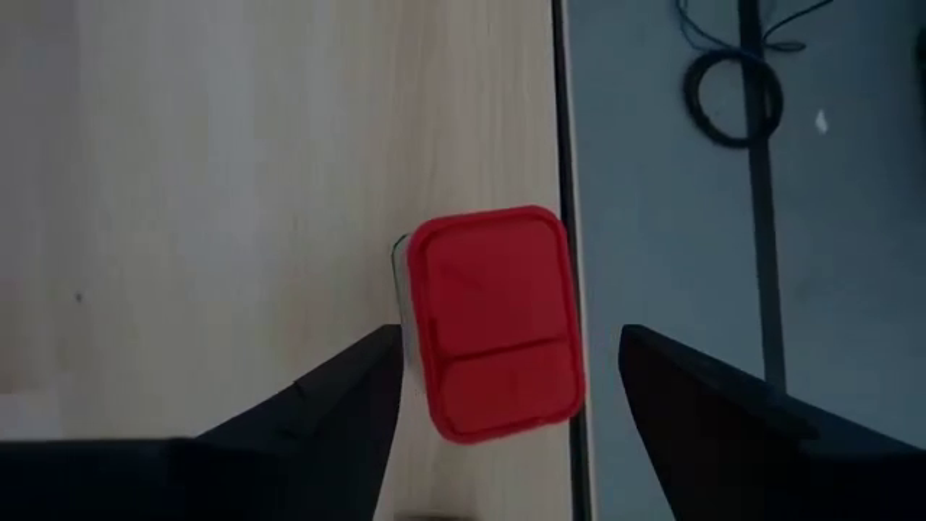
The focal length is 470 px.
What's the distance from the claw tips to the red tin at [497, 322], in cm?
2.4 cm
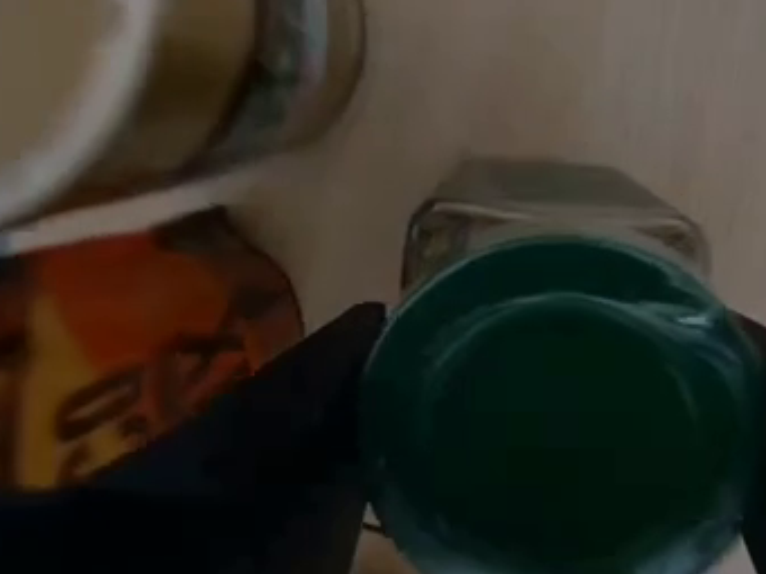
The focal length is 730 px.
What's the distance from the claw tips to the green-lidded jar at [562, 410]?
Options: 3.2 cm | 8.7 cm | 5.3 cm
3.2 cm
